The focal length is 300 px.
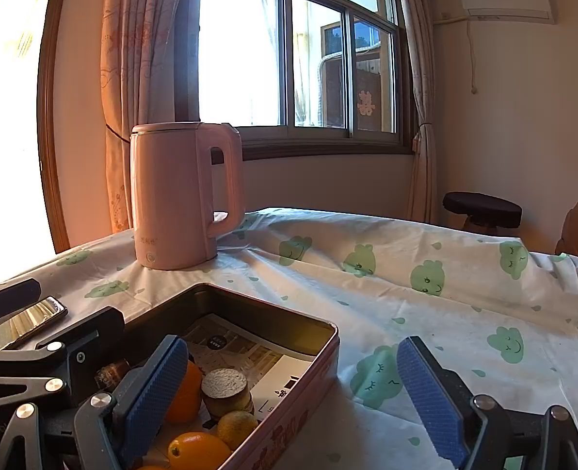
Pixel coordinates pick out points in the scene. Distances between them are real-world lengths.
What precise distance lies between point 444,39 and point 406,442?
2.83 meters

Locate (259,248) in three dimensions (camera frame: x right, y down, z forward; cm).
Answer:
(-4.4, 2.1, 44.6)

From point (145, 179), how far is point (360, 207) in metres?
1.65

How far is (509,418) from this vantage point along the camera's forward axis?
51mm

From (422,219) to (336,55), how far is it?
137.5 cm

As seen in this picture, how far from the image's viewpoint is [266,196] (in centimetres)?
140.6

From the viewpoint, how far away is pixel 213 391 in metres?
0.17

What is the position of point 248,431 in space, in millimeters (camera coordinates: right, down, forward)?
(-23, 110, 140)

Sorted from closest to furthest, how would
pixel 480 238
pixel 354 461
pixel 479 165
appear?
1. pixel 354 461
2. pixel 480 238
3. pixel 479 165

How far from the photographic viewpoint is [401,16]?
177.6 cm

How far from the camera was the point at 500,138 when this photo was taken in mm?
1825

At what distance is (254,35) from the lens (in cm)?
125.6

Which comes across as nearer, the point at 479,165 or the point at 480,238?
the point at 480,238

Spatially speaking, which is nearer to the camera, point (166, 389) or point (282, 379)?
point (166, 389)

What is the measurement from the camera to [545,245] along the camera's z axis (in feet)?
5.50

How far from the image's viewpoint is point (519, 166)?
1.75 m

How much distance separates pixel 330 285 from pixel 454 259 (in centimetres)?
16.2

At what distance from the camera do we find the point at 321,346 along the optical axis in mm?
225

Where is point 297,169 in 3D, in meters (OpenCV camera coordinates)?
(0.045, -0.332, 1.492)

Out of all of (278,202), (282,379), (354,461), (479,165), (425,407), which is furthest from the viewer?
(479,165)

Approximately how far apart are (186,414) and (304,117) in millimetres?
1629

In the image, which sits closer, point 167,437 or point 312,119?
point 167,437

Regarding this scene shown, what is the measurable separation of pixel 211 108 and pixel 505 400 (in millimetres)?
1370
